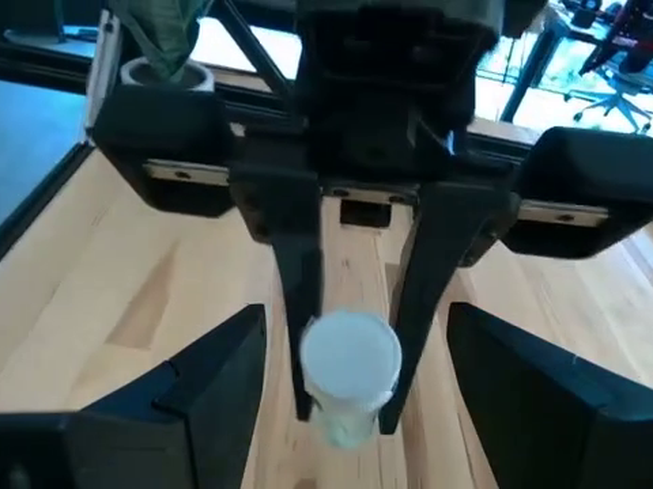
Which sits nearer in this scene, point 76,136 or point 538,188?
point 538,188

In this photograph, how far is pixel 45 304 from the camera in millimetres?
313

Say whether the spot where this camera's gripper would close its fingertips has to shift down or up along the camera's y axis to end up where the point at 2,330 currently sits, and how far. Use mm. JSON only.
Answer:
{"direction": "down", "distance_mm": 39}

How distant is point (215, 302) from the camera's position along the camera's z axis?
346 millimetres

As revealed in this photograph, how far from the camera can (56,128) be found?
195.7 cm

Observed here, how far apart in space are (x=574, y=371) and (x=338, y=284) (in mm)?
319

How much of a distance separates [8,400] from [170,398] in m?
0.270

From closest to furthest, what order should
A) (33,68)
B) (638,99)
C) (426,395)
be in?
1. (426,395)
2. (33,68)
3. (638,99)

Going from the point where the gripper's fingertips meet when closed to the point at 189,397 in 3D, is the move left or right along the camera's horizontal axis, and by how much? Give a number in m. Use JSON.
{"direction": "left", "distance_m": 0.029}

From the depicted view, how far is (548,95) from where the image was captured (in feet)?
10.935

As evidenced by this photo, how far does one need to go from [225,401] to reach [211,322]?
268 mm

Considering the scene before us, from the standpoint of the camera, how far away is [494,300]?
0.412 meters

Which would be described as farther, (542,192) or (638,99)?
(638,99)

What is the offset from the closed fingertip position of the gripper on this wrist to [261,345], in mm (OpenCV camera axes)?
(-24, 3, -14)

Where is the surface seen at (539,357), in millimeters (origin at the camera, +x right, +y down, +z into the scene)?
(36, 19, 75)

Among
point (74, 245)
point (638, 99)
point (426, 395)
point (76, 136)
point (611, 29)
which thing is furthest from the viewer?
point (638, 99)

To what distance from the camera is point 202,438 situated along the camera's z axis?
0.064 metres

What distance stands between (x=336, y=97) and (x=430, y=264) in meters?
0.063

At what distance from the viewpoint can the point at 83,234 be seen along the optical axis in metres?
0.371

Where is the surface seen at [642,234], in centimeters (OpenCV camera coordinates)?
(40.3, -1.3, 55.9)

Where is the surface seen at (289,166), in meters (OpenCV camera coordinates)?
(-0.012, -0.025, 0.140)

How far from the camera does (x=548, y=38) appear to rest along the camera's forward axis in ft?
6.991

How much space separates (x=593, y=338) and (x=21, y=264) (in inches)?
19.16

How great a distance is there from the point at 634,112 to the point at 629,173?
12.808ft

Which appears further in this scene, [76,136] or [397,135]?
[76,136]

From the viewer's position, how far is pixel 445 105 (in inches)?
5.79

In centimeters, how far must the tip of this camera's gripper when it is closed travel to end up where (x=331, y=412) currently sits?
2.7
